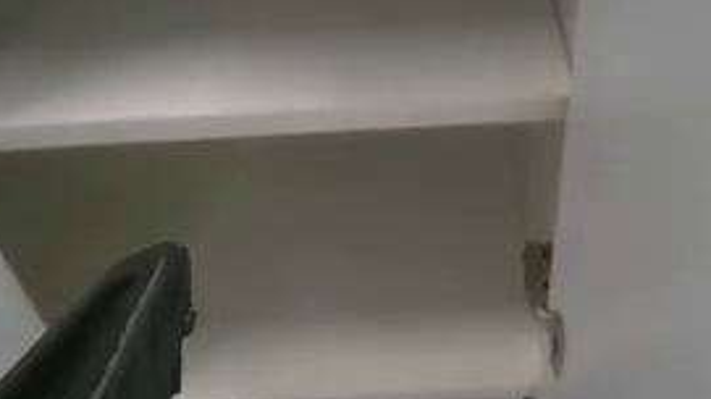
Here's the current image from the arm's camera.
farther one between the point at (620, 169) and the point at (119, 192): The point at (119, 192).
the point at (609, 195) depth from viewpoint: 44.2 centimeters.
cupboard shelf visible: Yes.
